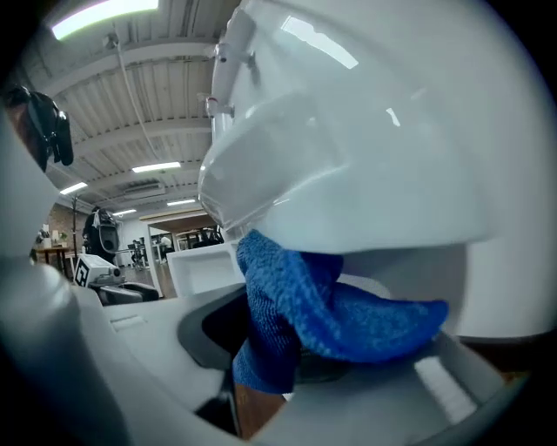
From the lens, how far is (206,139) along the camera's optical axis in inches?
107.54

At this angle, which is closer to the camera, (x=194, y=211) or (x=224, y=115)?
(x=224, y=115)

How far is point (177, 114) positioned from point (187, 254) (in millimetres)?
3134

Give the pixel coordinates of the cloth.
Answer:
(305,305)

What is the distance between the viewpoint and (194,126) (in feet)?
6.85

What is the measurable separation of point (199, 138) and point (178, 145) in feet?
1.87

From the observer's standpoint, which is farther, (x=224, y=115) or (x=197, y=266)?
(x=197, y=266)

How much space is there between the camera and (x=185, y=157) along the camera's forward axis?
3.05 meters

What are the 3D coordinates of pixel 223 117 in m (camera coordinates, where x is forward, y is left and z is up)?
(0.259, 0.134, 0.251)

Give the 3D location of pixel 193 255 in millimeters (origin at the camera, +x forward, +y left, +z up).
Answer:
(319, 232, -99)

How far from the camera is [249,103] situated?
14.5 cm

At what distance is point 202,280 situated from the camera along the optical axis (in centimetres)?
35.3

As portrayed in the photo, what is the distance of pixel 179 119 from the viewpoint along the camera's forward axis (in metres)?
1.91

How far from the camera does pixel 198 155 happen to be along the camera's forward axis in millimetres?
3200

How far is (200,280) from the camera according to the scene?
355 mm

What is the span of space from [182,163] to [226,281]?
4342mm

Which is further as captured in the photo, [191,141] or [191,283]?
[191,141]

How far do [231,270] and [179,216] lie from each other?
1117 mm
